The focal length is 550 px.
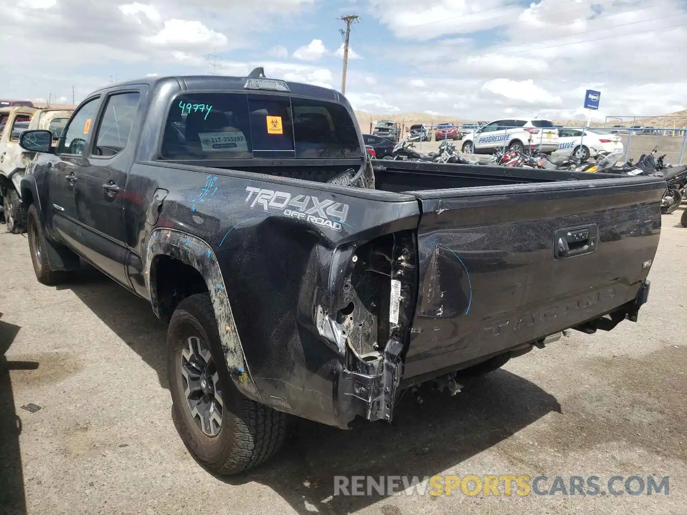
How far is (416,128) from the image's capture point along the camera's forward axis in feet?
104

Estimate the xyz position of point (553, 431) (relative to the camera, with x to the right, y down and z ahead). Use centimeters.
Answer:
(128, 106, 332)

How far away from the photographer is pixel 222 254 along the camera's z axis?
94.9 inches

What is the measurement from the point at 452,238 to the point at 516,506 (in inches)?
58.0

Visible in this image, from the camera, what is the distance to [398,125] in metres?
38.2

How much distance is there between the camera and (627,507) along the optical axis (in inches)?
105

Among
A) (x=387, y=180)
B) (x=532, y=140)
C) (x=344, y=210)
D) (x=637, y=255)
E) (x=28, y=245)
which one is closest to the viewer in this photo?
(x=344, y=210)

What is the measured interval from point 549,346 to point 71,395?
3740 mm

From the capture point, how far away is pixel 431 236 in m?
1.99

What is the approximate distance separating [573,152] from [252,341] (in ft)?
57.2

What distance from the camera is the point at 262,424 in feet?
8.34

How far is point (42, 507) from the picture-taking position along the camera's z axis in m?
2.54

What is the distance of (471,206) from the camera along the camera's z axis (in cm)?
206

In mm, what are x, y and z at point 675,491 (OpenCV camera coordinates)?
(1694, 1194, 2787)

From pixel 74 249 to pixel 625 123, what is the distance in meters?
31.4

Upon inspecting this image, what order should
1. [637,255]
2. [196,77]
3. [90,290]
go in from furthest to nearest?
1. [90,290]
2. [196,77]
3. [637,255]

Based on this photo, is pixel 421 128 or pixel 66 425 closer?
pixel 66 425

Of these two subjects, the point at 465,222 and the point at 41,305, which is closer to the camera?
the point at 465,222

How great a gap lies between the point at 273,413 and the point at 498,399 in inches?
72.2

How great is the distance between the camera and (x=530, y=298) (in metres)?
2.39

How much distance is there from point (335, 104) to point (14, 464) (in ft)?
10.4

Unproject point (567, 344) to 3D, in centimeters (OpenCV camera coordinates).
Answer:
(195, 76, 475)

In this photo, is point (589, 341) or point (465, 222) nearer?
point (465, 222)
